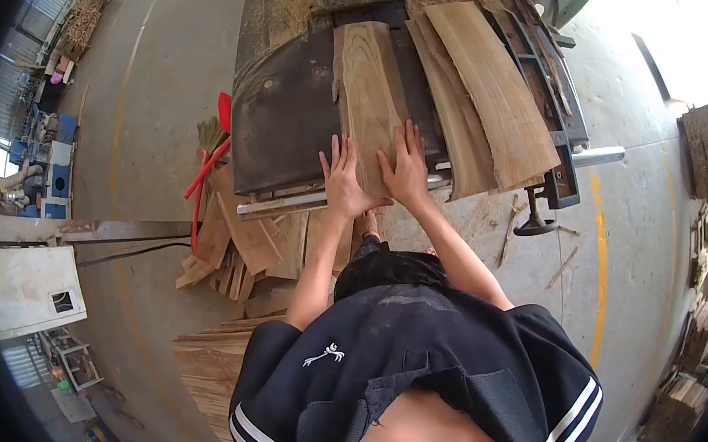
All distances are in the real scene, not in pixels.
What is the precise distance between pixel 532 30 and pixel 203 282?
2.185 meters

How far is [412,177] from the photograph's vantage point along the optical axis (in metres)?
0.485

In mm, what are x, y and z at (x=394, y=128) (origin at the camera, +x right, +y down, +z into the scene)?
(87, -200, 531)

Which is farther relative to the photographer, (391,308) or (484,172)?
(484,172)

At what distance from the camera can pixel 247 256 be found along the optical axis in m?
1.285

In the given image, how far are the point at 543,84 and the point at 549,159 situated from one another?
0.248m

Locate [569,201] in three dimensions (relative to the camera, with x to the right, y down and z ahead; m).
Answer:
(0.522, -0.035, 0.469)

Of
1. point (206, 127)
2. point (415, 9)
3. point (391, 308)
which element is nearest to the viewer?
point (391, 308)

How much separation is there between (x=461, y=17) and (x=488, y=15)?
0.172 metres

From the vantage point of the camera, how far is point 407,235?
1.409 meters

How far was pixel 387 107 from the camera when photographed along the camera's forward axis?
534mm

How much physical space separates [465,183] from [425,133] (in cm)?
15.2

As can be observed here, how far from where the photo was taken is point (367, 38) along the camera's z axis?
53.3cm

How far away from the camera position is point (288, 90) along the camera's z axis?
1.915 feet

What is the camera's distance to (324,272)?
48.1cm

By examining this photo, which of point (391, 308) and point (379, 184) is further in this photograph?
point (379, 184)

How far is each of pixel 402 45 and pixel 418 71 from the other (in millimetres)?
96

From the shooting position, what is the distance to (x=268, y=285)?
1.441 metres

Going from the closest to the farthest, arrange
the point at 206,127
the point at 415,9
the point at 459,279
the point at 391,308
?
the point at 391,308
the point at 459,279
the point at 415,9
the point at 206,127

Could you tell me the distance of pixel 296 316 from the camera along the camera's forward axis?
44.2 centimetres

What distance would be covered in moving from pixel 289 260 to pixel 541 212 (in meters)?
1.560

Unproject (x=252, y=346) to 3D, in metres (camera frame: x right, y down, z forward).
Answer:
(-0.146, 0.181, 0.319)
